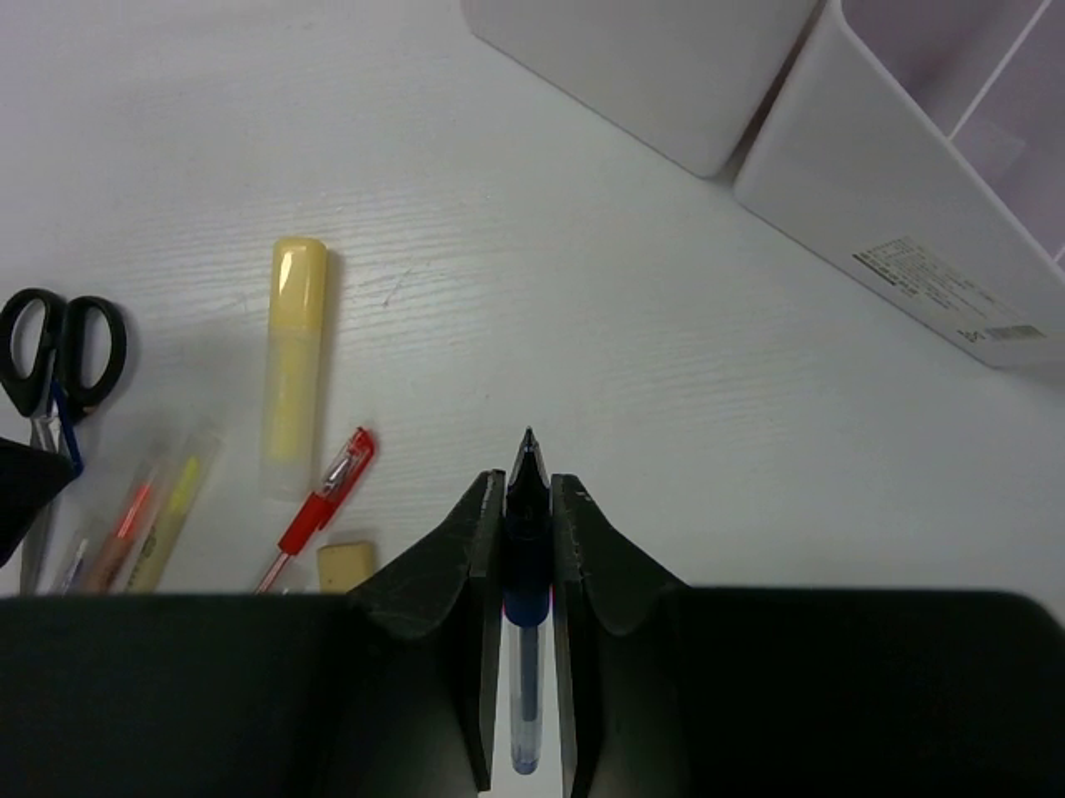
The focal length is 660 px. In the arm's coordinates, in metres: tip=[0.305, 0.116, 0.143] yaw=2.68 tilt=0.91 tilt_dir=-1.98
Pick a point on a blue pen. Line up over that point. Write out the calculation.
Blue pen: pixel (526, 522)
Going straight down, the gripper lands at: (527, 487)
Error right in the picture ~ 0.002 m
Error up in the picture ~ -0.004 m
Picture right, in the arm's axes = (cos(yaw), sin(yaw)) = (cos(2.68), sin(2.68)) = (-0.895, 0.445)
Picture up, in the arm's axes = (-sin(yaw), cos(yaw)) = (-0.445, -0.895)
Move = error right * picture right + error up * picture up = 0.002 * (-0.895, 0.445) + (-0.004) * (-0.445, -0.895) = (0.000, 0.004) m
New position = tip + move = (0.305, 0.116) + (0.000, 0.004) = (0.305, 0.120) m
Length of the move = sqrt(0.000**2 + 0.004**2) = 0.004 m
Lined up to begin with (within 0.02 m)? 0.004 < 0.02, so yes
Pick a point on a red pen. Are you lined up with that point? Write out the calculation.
Red pen: pixel (350, 466)
Going straight down, the gripper lands at: (527, 487)
Error right in the picture ~ -0.093 m
Error up in the picture ~ -0.002 m
Picture right, in the arm's axes = (cos(yaw), sin(yaw)) = (cos(2.68), sin(2.68)) = (-0.895, 0.445)
Picture up, in the arm's axes = (-sin(yaw), cos(yaw)) = (-0.445, -0.895)
Move = error right * picture right + error up * picture up = -0.093 * (-0.895, 0.445) + (-0.002) * (-0.445, -0.895) = (0.084, -0.040) m
New position = tip + move = (0.305, 0.116) + (0.084, -0.040) = (0.389, 0.076) m
Length of the move = sqrt(0.084**2 + (-0.040)**2) = 0.093 m
Lined up (within 0.02 m)? 0.093 >= 0.02, so no
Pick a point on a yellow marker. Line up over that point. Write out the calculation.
Yellow marker: pixel (297, 281)
Going straight down, the gripper lands at: (527, 487)
Error right in the picture ~ -0.114 m
Error up in the picture ~ 0.081 m
Picture right, in the arm's axes = (cos(yaw), sin(yaw)) = (cos(2.68), sin(2.68)) = (-0.895, 0.445)
Picture up, in the arm's axes = (-sin(yaw), cos(yaw)) = (-0.445, -0.895)
Move = error right * picture right + error up * picture up = -0.114 * (-0.895, 0.445) + 0.081 * (-0.445, -0.895) = (0.066, -0.123) m
New position = tip + move = (0.305, 0.116) + (0.066, -0.123) = (0.371, -0.007) m
Length of the move = sqrt(0.066**2 + (-0.123)**2) = 0.140 m
Lined up to begin with (within 0.02 m)? 0.140 >= 0.02, so no
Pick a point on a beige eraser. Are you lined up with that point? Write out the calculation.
Beige eraser: pixel (345, 566)
Going straight down, the gripper lands at: (527, 487)
Error right in the picture ~ -0.093 m
Error up in the picture ~ -0.045 m
Picture right, in the arm's axes = (cos(yaw), sin(yaw)) = (cos(2.68), sin(2.68)) = (-0.895, 0.445)
Picture up, in the arm's axes = (-sin(yaw), cos(yaw)) = (-0.445, -0.895)
Move = error right * picture right + error up * picture up = -0.093 * (-0.895, 0.445) + (-0.045) * (-0.445, -0.895) = (0.103, -0.001) m
New position = tip + move = (0.305, 0.116) + (0.103, -0.001) = (0.408, 0.115) m
Length of the move = sqrt(0.103**2 + (-0.001)**2) = 0.103 m
Lined up (within 0.02 m)? 0.103 >= 0.02, so no
